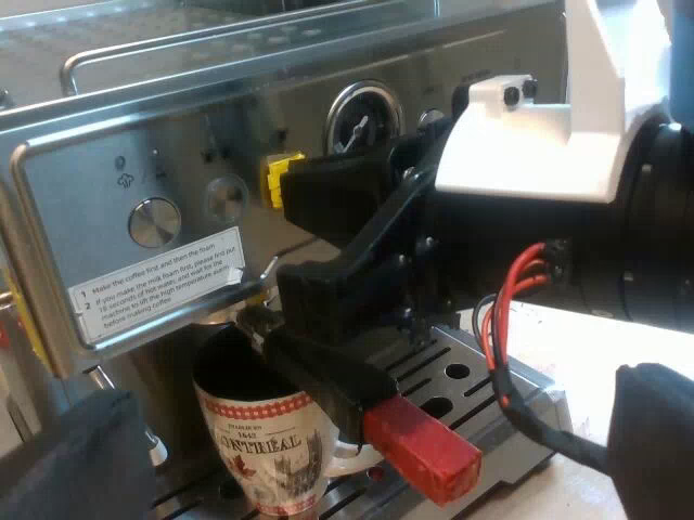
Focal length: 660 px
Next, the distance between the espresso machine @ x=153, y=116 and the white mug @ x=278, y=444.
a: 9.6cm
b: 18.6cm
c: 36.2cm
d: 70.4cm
b
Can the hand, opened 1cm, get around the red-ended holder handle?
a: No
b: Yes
a
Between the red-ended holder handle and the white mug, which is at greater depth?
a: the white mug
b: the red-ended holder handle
a
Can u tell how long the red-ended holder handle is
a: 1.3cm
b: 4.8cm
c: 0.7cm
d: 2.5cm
b
